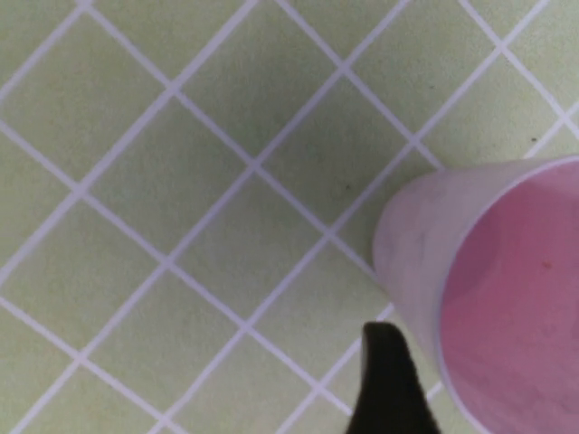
- i need the depth for the spot at (x=474, y=44)
Measure in cm. Format: JSON
- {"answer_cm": 20.8}
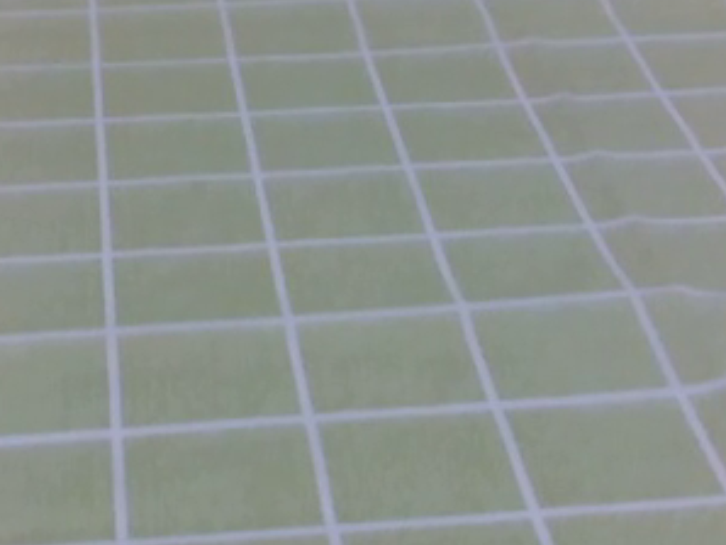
- i need the depth for the spot at (x=498, y=246)
Measure in cm. Format: JSON
- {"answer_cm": 50.3}
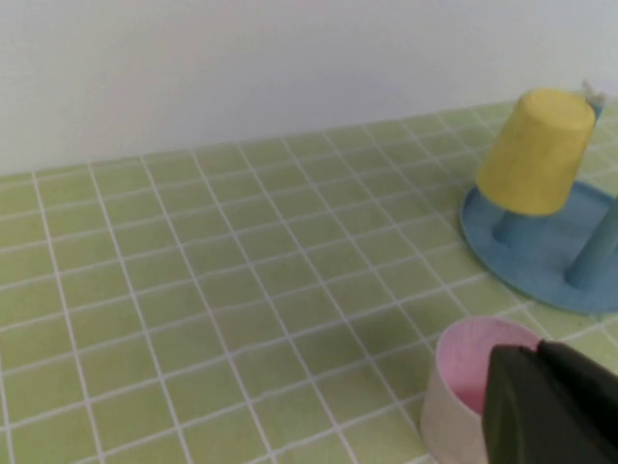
- i need the depth for the spot at (x=407, y=101)
Measure in cm. Format: JSON
- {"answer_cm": 63.8}
